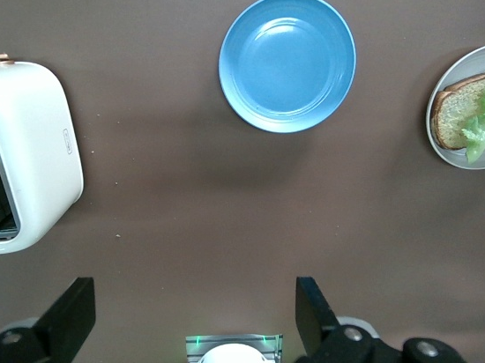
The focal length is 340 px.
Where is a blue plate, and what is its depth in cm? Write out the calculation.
Pixel: (288, 62)
Endpoints: (219, 62), (355, 62)
Size in pixels = 355 - 219 = 136 px
Real size ≈ 19.8 cm
Distance = focal length × real size / size in pixels = 340 × 19.8 / 136 = 49.5 cm
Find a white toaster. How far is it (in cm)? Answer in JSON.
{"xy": [20, 152], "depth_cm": 39.0}
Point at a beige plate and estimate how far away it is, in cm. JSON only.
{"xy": [469, 162], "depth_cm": 55.3}
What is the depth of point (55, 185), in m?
0.459
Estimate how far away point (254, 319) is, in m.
0.672
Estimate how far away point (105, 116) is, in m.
0.534
